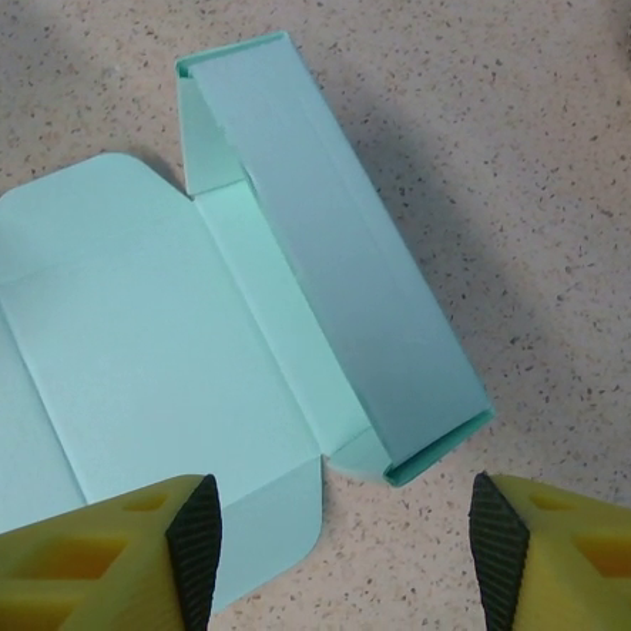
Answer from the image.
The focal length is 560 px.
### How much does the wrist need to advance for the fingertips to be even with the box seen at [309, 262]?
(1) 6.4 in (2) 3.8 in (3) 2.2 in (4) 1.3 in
2

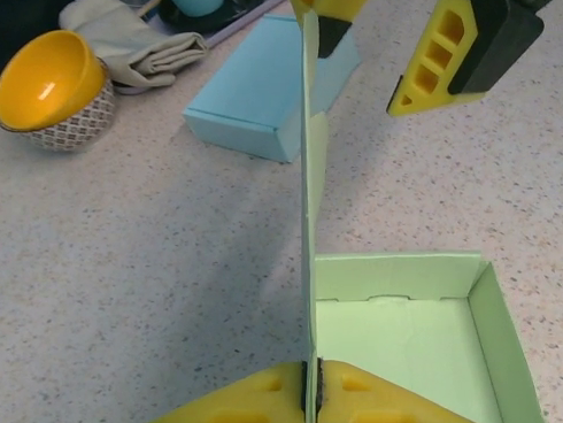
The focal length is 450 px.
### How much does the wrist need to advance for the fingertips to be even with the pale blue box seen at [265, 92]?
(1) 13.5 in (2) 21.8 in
1

